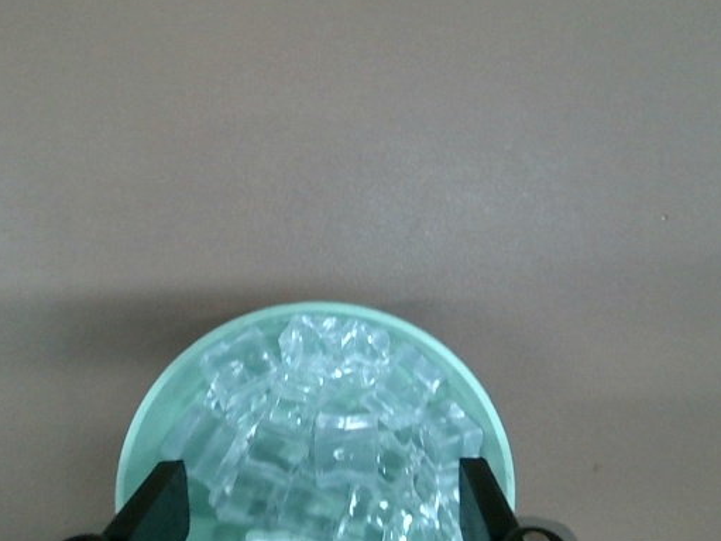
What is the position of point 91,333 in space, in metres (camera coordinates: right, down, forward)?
(-0.115, 0.027, 0.230)

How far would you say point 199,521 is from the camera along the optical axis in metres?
0.20

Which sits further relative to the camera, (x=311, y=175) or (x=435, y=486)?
(x=311, y=175)

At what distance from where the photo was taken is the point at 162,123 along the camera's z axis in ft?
0.76

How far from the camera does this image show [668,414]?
0.24 meters

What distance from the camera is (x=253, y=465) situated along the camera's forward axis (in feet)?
0.65

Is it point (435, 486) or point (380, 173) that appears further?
point (380, 173)

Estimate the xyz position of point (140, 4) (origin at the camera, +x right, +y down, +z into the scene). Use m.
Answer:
(-0.093, -0.112, 0.230)

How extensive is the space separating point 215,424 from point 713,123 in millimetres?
246

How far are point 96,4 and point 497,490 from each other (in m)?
0.24

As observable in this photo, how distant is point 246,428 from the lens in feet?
0.65

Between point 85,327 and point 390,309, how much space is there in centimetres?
13.0

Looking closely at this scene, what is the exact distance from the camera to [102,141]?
230 millimetres

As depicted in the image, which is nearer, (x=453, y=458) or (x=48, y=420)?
(x=453, y=458)

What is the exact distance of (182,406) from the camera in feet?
0.63

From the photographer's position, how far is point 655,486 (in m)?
0.24

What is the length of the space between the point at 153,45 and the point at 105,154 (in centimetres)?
5.0

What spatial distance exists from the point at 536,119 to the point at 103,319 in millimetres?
205

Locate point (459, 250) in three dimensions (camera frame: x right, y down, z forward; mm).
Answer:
(43, -9, 237)

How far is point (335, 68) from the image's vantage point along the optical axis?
23.4 centimetres
